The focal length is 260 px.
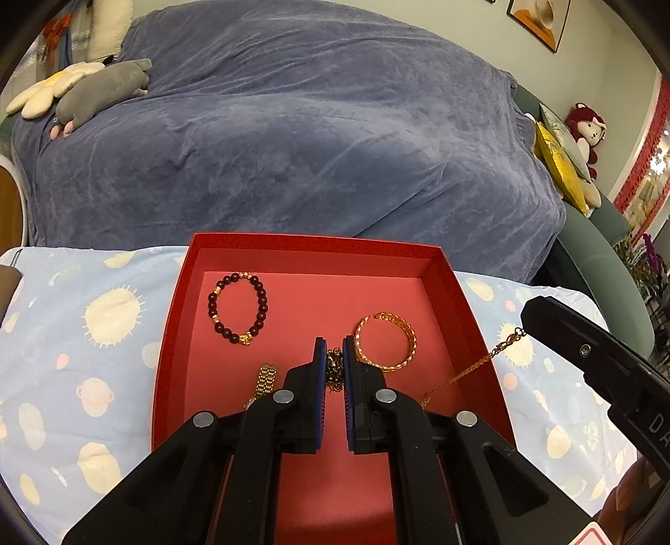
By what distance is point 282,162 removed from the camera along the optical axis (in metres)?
0.566

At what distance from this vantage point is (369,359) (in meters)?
0.212

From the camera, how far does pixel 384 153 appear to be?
0.593 meters

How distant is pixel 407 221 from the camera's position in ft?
2.289

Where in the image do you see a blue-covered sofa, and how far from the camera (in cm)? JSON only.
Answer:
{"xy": [292, 146], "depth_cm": 55.2}

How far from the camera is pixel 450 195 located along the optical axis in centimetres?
67.0

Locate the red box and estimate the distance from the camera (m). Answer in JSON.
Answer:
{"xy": [456, 293], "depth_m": 0.225}

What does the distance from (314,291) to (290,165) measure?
44.6 centimetres

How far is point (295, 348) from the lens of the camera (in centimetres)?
20.6

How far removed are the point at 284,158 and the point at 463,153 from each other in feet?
1.855

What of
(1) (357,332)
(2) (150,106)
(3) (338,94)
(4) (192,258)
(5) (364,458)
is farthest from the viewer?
(3) (338,94)

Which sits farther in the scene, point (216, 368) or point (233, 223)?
point (233, 223)

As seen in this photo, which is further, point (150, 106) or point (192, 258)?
point (150, 106)

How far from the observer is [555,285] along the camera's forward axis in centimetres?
85.1

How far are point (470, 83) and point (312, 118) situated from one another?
2.995 feet

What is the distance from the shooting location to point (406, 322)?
0.234m

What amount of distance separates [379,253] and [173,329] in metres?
0.191

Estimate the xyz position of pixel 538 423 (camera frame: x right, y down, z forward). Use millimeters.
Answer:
(223, 156, 188)

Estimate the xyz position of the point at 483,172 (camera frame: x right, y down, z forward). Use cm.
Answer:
(45.9, -34.1, 66.8)
